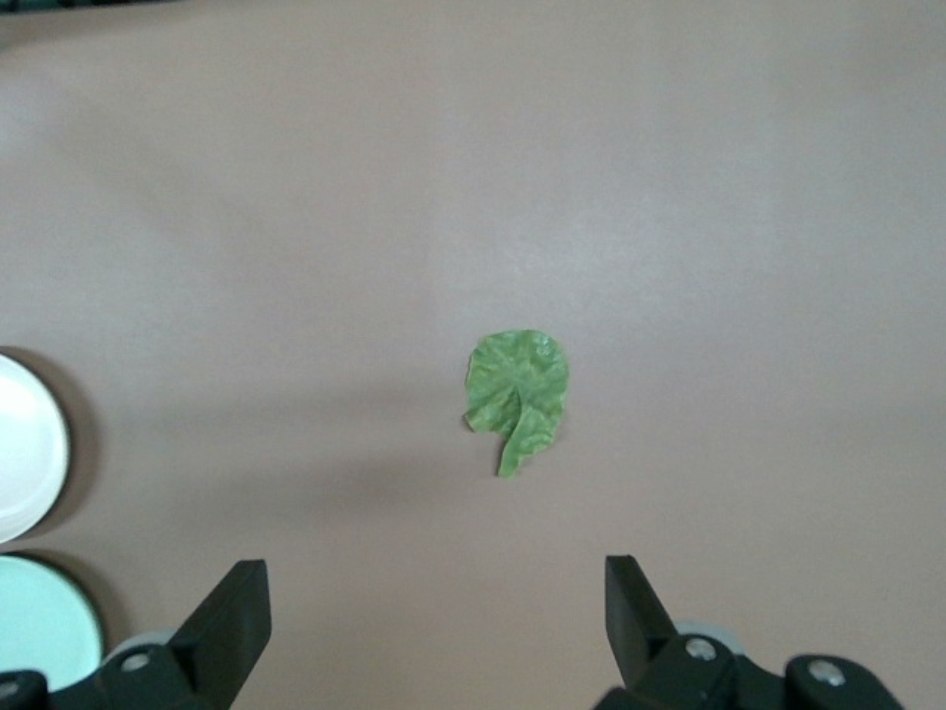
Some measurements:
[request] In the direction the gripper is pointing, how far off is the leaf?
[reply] 40.0 cm in the pointing direction.
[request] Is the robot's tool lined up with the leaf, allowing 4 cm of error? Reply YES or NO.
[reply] NO
